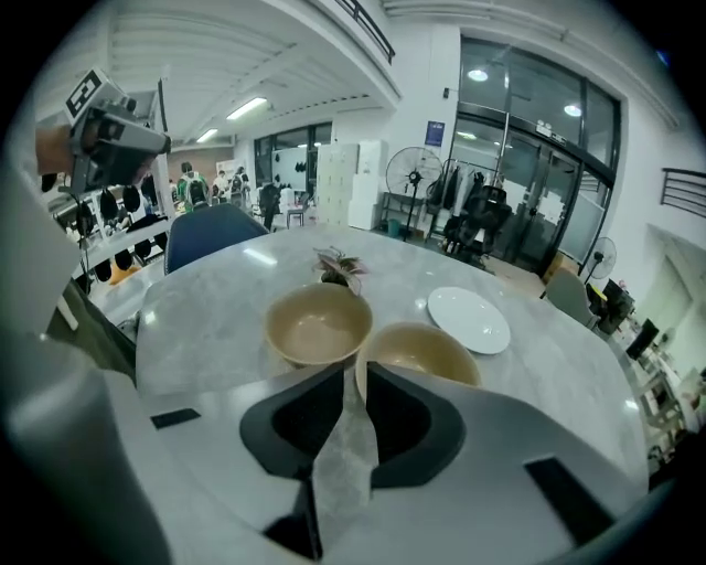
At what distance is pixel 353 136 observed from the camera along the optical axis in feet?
8.88

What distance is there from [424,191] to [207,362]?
3348 mm

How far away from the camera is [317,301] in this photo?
21.7 centimetres

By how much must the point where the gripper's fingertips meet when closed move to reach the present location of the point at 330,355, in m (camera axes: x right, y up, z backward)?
(-0.021, -0.030, -0.073)

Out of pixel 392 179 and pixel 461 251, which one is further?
pixel 392 179

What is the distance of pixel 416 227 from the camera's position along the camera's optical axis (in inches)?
118.33

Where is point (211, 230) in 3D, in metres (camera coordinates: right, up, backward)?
(-0.556, 0.203, -0.514)

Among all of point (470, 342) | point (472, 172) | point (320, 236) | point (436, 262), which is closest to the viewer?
point (470, 342)

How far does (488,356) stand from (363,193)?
3066mm

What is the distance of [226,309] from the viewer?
0.23 metres

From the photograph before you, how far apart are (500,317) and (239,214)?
2.971ft

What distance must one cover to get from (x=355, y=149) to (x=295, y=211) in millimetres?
1849

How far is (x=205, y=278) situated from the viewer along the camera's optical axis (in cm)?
28.2

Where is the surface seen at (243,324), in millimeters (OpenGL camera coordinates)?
(-157, -60, -206)

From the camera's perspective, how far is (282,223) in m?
3.84

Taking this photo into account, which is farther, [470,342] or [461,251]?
[461,251]

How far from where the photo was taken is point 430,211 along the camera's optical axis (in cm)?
258.5

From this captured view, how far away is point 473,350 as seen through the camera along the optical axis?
190 millimetres

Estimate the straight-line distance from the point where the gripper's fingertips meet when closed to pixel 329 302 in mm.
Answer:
118

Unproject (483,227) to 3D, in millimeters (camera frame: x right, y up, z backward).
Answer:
(1532, 650, -1643)

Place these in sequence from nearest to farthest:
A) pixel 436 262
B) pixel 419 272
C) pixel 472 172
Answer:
pixel 419 272 → pixel 436 262 → pixel 472 172

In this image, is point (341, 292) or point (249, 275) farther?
point (249, 275)

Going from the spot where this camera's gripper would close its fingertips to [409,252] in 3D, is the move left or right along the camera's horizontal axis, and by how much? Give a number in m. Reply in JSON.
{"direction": "right", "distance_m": 0.166}

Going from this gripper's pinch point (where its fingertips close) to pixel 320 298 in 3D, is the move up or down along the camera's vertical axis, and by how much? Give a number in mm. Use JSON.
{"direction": "up", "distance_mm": 32}

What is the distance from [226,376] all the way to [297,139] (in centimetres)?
526.6

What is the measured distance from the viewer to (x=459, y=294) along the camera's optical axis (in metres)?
0.29

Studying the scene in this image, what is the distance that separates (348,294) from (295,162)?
5.15 m
